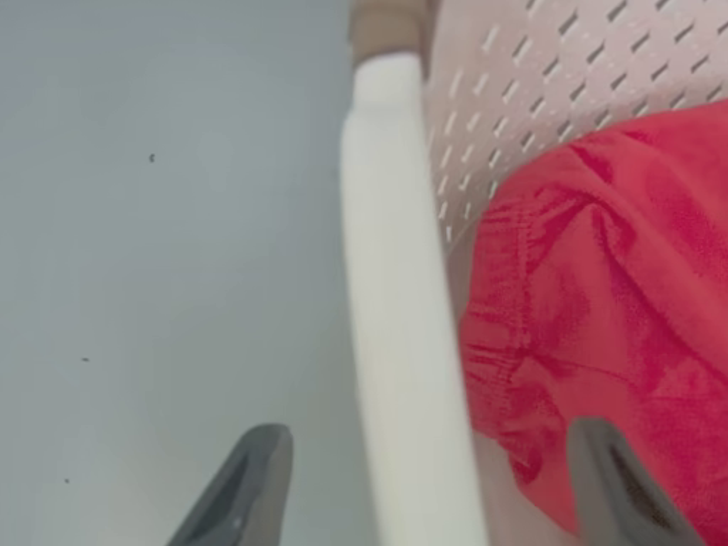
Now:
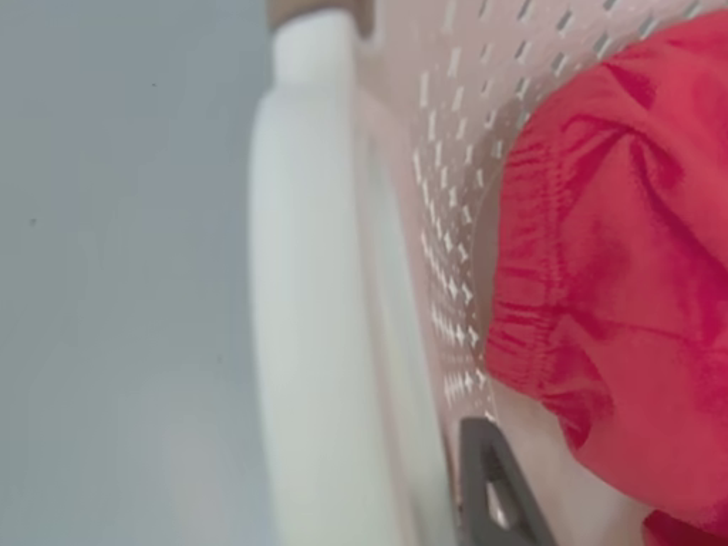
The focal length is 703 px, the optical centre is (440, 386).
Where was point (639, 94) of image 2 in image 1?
[600, 171]
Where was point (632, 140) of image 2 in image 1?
[595, 208]
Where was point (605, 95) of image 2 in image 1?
[572, 170]
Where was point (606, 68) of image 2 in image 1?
[570, 149]
